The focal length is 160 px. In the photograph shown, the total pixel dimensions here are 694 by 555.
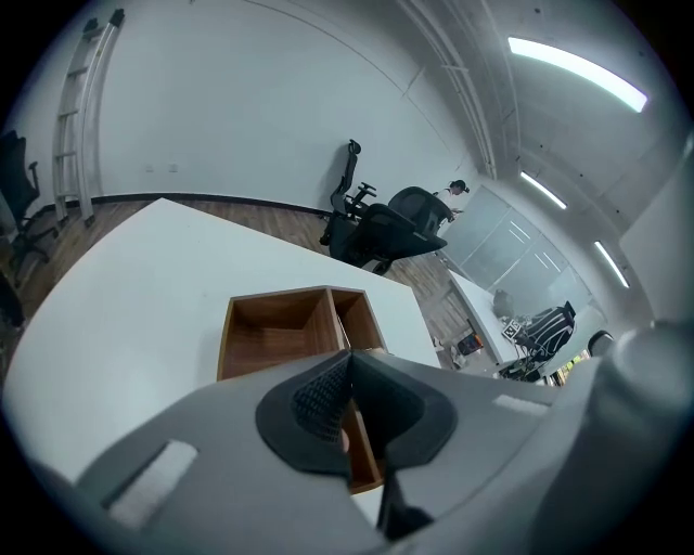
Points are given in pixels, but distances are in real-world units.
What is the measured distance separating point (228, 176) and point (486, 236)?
17539 millimetres

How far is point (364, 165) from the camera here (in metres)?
6.754

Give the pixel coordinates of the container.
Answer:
(230,338)

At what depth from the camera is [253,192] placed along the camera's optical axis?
5.384m

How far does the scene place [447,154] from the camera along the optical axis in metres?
8.094

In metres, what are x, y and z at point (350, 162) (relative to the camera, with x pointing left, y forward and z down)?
(0.072, 5.607, -4.521)

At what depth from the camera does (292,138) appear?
15.104 ft

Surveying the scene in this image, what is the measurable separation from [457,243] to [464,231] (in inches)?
51.63

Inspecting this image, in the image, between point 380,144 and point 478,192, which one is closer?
point 380,144

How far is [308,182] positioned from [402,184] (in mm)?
5592

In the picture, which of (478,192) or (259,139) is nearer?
(259,139)

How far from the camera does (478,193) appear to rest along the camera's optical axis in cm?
1162.8

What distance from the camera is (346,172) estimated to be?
5825 mm

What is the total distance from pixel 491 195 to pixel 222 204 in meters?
18.383

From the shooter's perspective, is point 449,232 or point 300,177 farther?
point 449,232

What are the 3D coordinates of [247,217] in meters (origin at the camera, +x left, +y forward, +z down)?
(3.630, 4.912, -2.091)

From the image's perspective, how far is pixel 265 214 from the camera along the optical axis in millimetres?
5475

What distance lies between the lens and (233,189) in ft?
16.078
